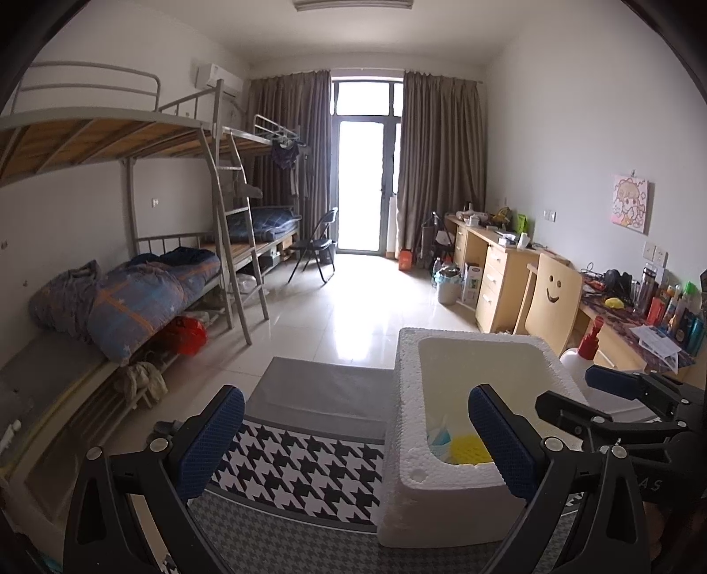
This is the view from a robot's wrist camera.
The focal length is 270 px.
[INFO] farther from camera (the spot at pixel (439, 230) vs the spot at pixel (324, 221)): The spot at pixel (439, 230)
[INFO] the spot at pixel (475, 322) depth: 196 cm
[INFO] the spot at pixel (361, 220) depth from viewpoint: 327 cm
